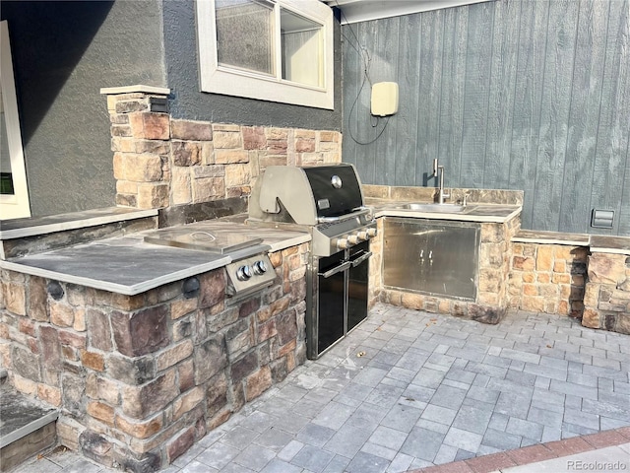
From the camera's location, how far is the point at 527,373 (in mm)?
3387

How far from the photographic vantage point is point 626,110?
436 cm

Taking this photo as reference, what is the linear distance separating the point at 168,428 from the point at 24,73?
10.9 feet

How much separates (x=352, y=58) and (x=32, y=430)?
4.87m

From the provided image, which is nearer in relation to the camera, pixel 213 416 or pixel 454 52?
pixel 213 416

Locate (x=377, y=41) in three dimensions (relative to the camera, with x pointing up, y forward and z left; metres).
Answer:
(2.26, 5.41, -0.73)

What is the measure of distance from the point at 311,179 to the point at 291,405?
1.61 m

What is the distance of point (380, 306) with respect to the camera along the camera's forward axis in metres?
4.82

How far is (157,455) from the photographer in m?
2.38

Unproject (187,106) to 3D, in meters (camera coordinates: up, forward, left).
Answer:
(1.00, 3.60, 0.98)

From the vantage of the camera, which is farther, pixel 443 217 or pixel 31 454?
pixel 443 217

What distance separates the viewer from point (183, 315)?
2.45 m

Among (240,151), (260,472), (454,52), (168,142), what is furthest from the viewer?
(454,52)

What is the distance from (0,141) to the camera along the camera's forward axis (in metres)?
4.29

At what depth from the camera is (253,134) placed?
14.0 feet

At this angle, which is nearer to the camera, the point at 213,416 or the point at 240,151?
the point at 213,416

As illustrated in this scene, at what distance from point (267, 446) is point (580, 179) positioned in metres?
3.95

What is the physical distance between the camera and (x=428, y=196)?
5340mm

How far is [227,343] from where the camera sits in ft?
9.14

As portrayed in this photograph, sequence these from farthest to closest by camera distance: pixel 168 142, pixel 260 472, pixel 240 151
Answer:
pixel 240 151 → pixel 168 142 → pixel 260 472

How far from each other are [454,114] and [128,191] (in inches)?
137

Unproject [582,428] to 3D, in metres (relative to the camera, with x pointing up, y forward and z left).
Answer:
(-1.12, 2.72, -1.56)

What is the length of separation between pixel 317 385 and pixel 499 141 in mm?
3269
